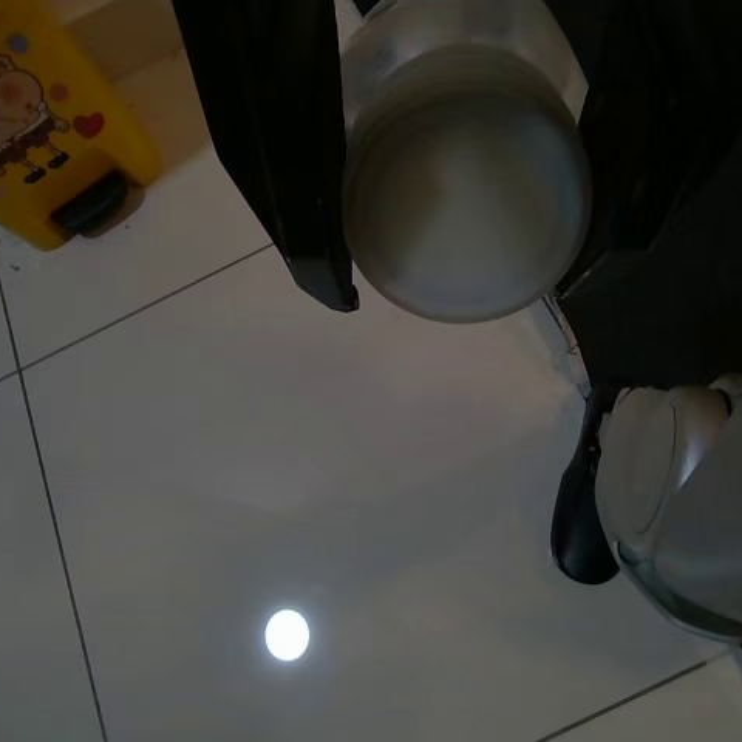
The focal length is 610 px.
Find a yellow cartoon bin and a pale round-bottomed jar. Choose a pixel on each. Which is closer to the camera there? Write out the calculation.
Yellow cartoon bin: pixel (11, 108), depth ≈ 53.0 cm
Pale round-bottomed jar: pixel (469, 178), depth ≈ 8.2 cm
Compare the depths: 8.2 < 53.0
Answer: pale round-bottomed jar
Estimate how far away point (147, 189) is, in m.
0.70
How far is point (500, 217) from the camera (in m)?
0.09
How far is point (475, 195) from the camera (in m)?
0.08
